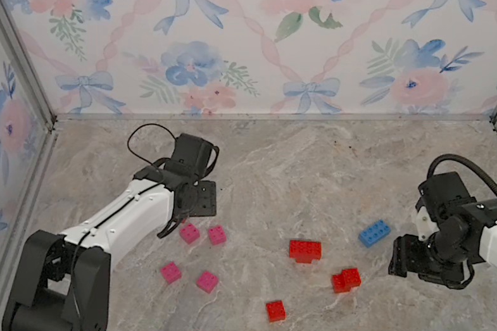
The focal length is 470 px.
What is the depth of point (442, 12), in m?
1.04
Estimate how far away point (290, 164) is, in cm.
114.0
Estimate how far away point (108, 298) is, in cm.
52.1
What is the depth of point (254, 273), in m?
0.96
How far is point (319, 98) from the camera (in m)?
1.23
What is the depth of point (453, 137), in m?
1.20
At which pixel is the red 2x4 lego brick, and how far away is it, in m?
(301, 251), 0.951 m
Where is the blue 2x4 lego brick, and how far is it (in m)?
(374, 233), 0.993 m
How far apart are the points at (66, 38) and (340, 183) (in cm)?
71.4
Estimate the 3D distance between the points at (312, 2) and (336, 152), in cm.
36.0
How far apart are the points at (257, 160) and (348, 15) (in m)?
0.39
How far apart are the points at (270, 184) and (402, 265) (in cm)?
40.2
